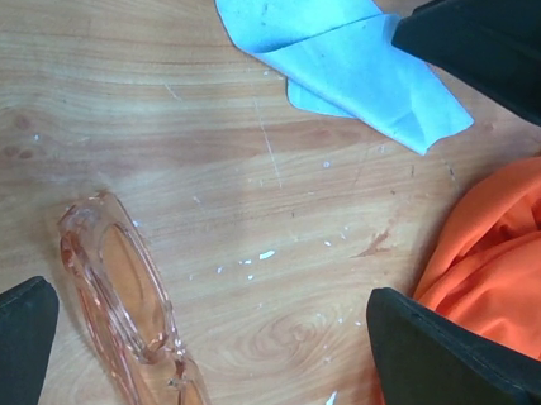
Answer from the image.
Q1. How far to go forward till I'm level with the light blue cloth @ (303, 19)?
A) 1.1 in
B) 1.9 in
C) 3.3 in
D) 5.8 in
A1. D

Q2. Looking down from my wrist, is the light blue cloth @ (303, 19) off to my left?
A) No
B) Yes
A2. A

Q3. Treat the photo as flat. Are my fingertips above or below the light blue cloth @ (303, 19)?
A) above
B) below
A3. B

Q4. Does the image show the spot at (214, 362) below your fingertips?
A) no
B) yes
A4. B

